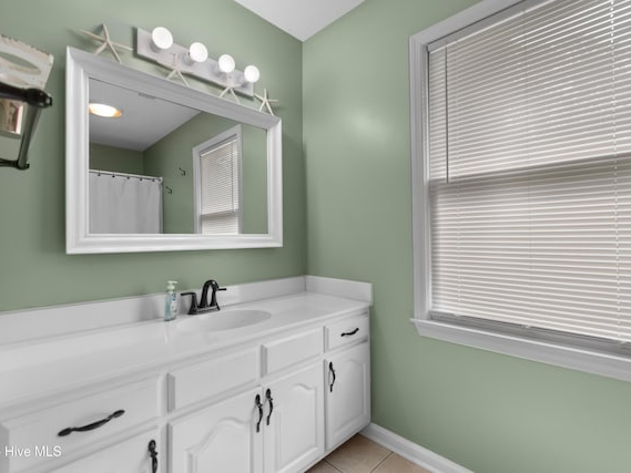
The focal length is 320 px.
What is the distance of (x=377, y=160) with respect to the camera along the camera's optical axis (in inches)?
73.7

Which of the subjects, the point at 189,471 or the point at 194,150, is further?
the point at 194,150

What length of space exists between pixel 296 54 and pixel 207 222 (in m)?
1.40

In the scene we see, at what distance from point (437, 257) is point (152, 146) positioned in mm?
1536

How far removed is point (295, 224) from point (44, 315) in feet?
4.62

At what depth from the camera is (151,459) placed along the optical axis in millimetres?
1053

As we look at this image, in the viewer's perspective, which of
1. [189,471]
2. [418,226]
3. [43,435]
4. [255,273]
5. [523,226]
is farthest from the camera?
[255,273]

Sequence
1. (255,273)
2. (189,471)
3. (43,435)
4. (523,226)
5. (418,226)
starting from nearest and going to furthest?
(43,435) < (189,471) < (523,226) < (418,226) < (255,273)

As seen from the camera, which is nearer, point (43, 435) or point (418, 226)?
point (43, 435)

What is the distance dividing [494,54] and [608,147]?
63 centimetres

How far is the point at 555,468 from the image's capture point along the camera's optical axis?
1.31 meters

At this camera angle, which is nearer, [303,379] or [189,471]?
[189,471]

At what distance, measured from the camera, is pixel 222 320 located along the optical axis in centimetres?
169

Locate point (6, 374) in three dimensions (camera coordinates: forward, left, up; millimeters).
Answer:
(943, 909, -407)

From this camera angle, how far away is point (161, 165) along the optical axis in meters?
1.61

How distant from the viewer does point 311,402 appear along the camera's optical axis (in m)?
1.56

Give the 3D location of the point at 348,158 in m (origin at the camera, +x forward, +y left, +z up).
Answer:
(2.02, -0.21, 0.49)

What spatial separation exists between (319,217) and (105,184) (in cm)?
124

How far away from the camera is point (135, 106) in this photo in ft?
5.02

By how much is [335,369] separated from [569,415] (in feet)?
3.24

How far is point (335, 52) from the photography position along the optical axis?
2.10 meters

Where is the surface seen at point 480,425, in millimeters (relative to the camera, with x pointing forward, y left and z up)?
(1506, -773, -886)

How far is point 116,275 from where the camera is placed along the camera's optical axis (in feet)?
4.83
